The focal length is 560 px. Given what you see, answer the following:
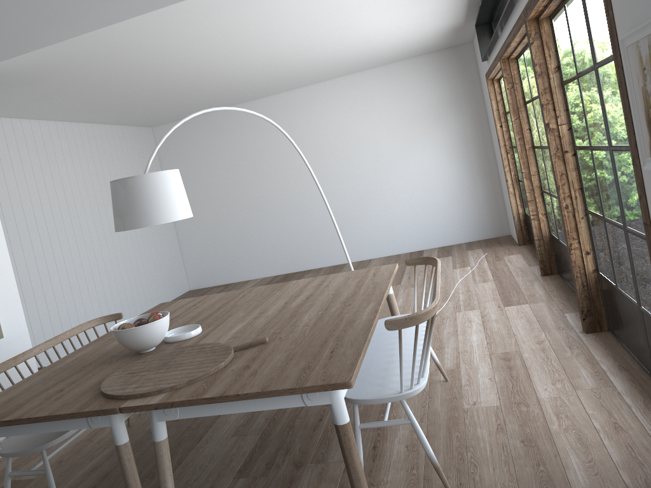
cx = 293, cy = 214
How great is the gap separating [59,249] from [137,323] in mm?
4265

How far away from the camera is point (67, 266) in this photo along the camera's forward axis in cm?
681

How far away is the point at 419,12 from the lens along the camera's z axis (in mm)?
5687

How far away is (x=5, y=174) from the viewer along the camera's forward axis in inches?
242

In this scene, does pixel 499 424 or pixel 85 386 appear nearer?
pixel 85 386

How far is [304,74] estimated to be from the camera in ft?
25.2

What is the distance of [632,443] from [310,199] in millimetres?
6642

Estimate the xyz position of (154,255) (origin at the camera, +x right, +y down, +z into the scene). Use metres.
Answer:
(-2.16, 0.65, 8.76)

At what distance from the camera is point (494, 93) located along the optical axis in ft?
23.4

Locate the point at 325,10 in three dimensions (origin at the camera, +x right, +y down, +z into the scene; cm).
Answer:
(28, -177, 489)

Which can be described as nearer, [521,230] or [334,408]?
[334,408]

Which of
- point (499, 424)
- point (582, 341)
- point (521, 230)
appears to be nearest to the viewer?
point (499, 424)

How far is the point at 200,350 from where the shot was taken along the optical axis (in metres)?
2.69

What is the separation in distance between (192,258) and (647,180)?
8120 millimetres

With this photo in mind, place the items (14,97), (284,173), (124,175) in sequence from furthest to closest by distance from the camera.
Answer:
1. (284,173)
2. (124,175)
3. (14,97)

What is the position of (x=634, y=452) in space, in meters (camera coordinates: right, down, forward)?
(1.48, 1.03, 2.43)

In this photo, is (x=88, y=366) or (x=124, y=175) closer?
(x=88, y=366)

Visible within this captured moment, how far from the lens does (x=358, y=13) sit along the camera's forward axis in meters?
5.20

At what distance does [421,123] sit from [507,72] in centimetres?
289

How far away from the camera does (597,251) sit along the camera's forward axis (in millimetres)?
3710

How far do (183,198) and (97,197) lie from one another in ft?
16.0

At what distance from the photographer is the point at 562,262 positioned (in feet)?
16.8

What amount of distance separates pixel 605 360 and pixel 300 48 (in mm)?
4236
